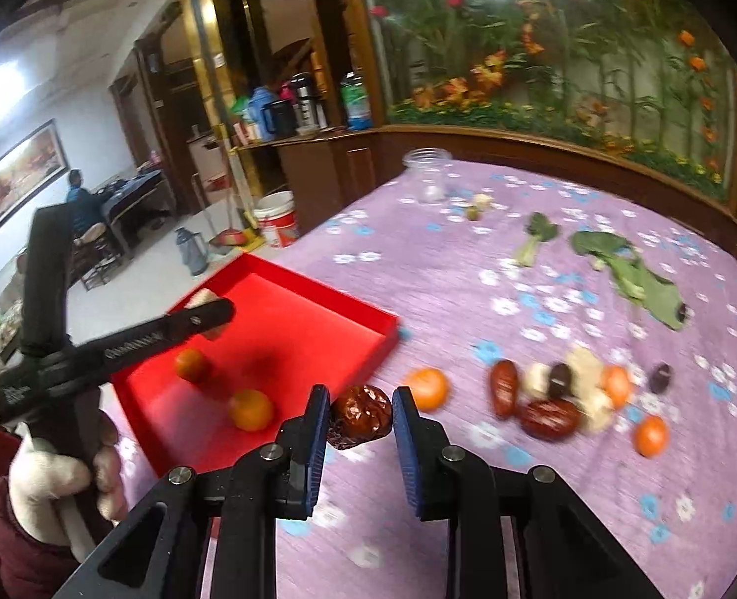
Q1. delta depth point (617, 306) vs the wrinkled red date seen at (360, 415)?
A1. Looks like 15.6 centimetres.

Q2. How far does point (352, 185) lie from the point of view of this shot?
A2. The depth is 154.3 centimetres.

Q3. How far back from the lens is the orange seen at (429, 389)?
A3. About 21.4 centimetres from the camera.

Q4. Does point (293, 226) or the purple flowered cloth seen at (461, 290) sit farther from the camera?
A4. It's point (293, 226).

